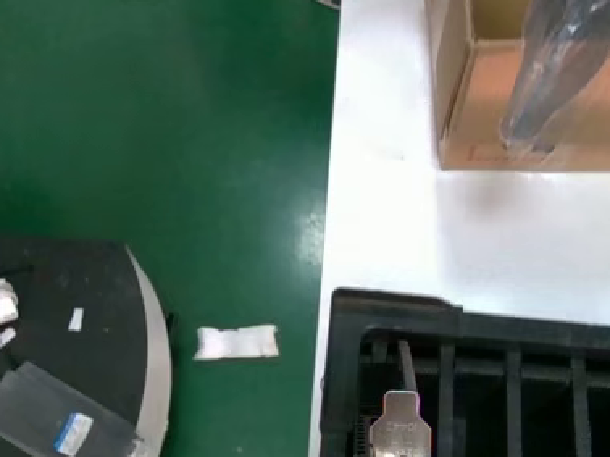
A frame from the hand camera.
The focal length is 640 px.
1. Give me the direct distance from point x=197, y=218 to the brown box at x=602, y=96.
They're about 1.005 meters apart.
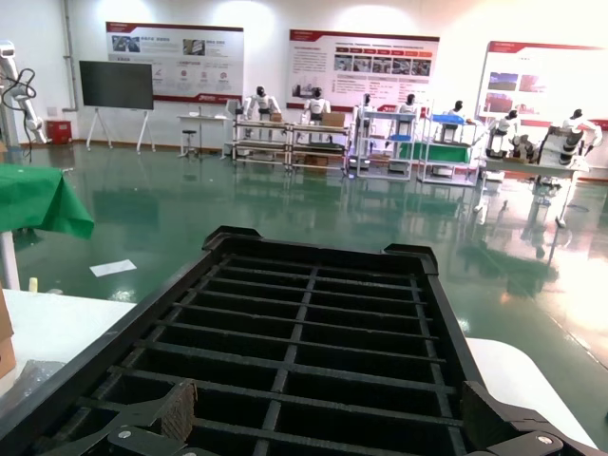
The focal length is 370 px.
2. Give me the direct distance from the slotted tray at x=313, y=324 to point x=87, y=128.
They're about 9.154 meters apart.
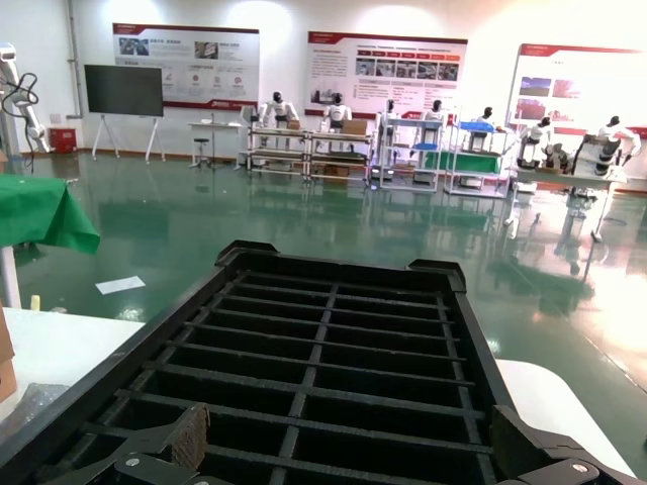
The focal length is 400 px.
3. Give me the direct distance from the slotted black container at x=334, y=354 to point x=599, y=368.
They're about 2.272 meters apart.
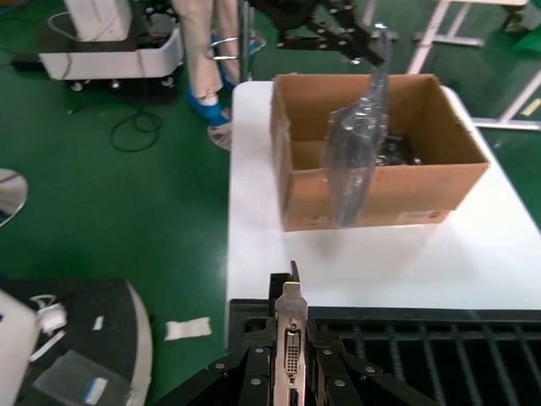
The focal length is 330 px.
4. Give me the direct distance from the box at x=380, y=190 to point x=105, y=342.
They're about 0.814 meters apart.
